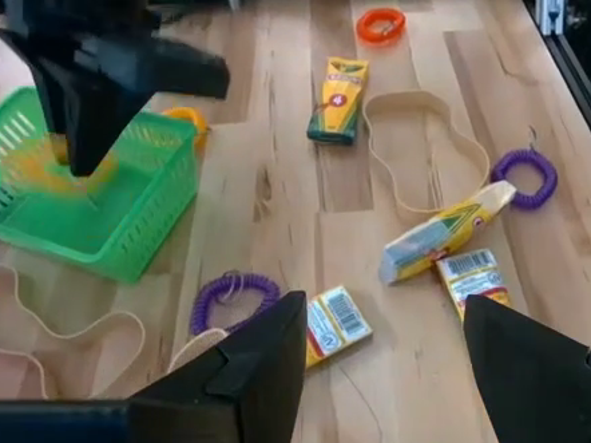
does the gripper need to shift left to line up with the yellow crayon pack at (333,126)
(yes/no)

yes

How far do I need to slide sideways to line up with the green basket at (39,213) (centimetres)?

left by 24.2 centimetres

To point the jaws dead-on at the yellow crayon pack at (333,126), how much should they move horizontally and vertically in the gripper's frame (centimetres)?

left by 2.1 centimetres, then up by 2.6 centimetres

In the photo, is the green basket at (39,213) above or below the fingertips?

above

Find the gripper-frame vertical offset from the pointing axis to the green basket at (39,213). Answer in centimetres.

down by 3.3 centimetres

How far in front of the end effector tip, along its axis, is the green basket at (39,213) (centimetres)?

21.3 centimetres

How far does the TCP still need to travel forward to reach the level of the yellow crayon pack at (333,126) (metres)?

0.255 metres

